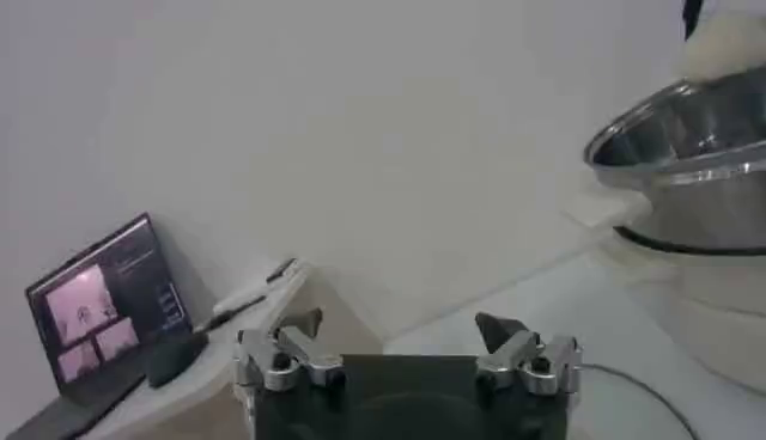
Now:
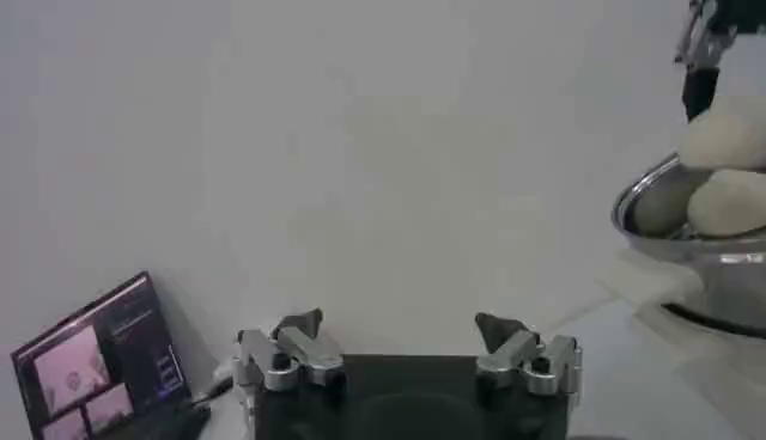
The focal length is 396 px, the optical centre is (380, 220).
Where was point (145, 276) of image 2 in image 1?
[146, 218]
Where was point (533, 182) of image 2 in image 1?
[521, 128]
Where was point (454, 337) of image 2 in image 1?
[440, 280]
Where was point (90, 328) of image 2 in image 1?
[96, 266]
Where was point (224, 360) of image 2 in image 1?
[222, 298]
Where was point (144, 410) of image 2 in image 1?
[148, 341]
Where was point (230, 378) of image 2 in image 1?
[227, 312]
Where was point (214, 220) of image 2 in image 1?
[210, 164]
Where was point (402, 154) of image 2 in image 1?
[393, 99]
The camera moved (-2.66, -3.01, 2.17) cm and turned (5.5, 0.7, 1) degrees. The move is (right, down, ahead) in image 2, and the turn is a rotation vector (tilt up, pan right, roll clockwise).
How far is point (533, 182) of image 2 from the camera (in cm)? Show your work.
Match in image 1: (521, 128)
Lens distortion: small
Corrected for the turn = (521, 128) rotated by (-5.5, -0.7, -1) degrees = (512, 165)
Shift in x = 512 - 533 = -21 px
Pixels from centre = 512 - 380 = 132 px
Depth = (focal length × move right - pixels from centre × move ahead) / shift = (396 × (-2.66) - 132 × 2.17) / (-21) = (-1053.36 - 286.44) / (-21) = -1339.8 / (-21) = 63.8 cm
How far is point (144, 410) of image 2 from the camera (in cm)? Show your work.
Match in image 1: (148, 341)
Lens distortion: small
Corrected for the turn = (148, 341) rotated by (-5.5, -0.7, -1) degrees = (136, 389)
Shift in y = 389 - 410 = -21 px
Pixels from centre = 389 - 220 = 169 px
Depth = (focal length × move down - pixels from centre × move ahead) / shift = (396 × (-3.01) - 169 × 2.17) / (-21) = (-1191.96 - 366.73) / (-21) = -1558.69 / (-21) = 74.2 cm
